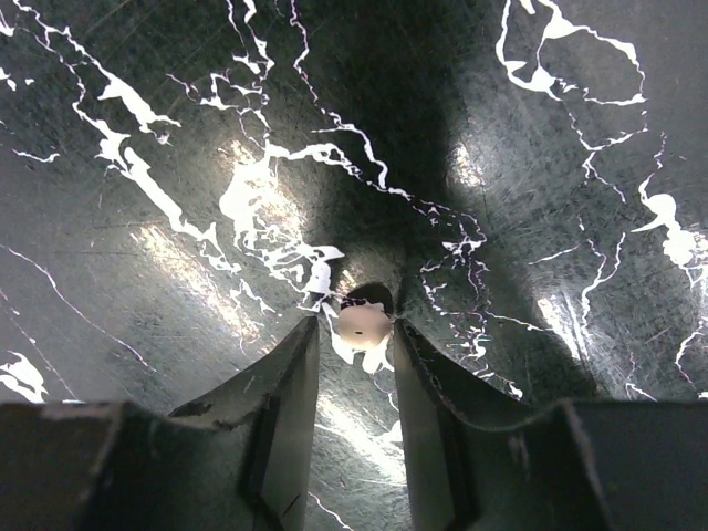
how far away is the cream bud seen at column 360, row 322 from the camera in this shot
~15.3 cm.
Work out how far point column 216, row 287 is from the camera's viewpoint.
~15.2 cm.
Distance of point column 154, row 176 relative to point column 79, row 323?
~7.5 cm.
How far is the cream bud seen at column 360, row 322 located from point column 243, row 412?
~8.3 cm.
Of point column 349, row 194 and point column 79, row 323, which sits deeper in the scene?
Point column 79, row 323.
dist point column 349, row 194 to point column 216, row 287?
~5.9 cm.
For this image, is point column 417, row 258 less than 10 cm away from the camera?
No.
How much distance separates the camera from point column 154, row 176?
~13.1 cm.
